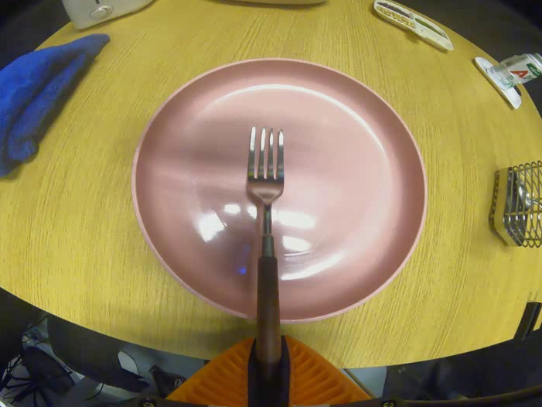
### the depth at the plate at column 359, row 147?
7.1in

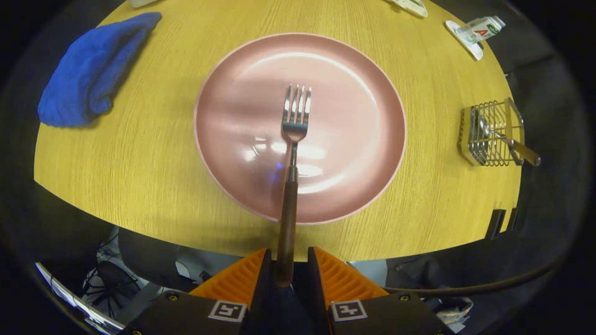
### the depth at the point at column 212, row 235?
6.6in

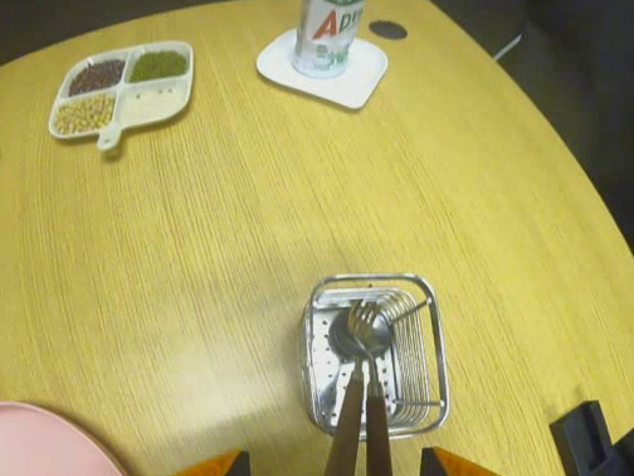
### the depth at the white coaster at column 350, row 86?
17.6in

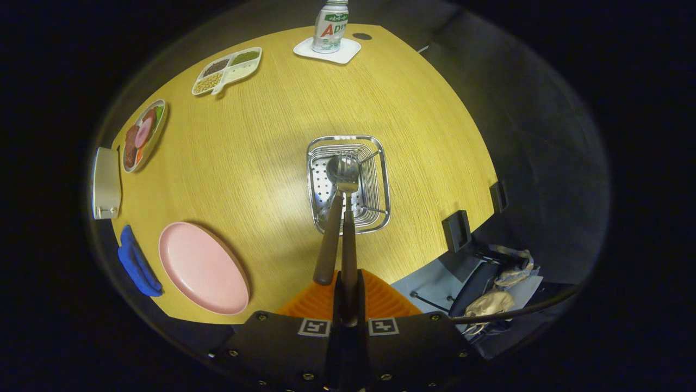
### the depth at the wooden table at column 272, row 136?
9.4in

